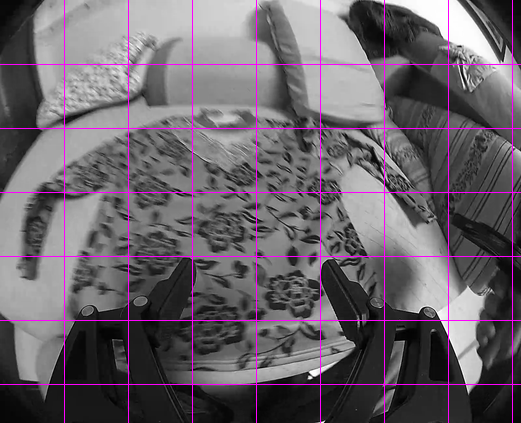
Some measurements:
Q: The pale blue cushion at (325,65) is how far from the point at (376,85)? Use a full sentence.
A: The estimated distance from the pale blue cushion at (325,65) to the point at (376,85) is 22.8 centimeters.
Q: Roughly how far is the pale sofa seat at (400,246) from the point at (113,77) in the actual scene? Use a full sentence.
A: From the pale sofa seat at (400,246) to the point at (113,77) it is 89.5 centimeters.
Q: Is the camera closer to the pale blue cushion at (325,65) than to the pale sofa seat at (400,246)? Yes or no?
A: No.
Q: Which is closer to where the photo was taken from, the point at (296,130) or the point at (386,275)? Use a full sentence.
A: The nearer to the camera, of the point at (296,130) and the point at (386,275), is the point at (386,275).
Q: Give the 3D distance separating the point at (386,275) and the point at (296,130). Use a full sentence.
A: The vector from the point at (386,275) to the point at (296,130) has a length of 37.9 centimeters.
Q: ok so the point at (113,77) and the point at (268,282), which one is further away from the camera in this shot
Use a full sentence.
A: Of the point at (113,77) and the point at (268,282), the camera is farther from the point at (113,77).
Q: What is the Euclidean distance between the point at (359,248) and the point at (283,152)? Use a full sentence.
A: As the crow flies, the point at (359,248) to the point at (283,152) is 25.4 centimeters.
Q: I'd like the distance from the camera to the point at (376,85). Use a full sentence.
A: The point at (376,85) has a depth from the camera of 51.1 centimeters.
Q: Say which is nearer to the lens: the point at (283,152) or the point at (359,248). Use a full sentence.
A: Of the point at (283,152) and the point at (359,248), the one in front from the camera's view is the point at (359,248).
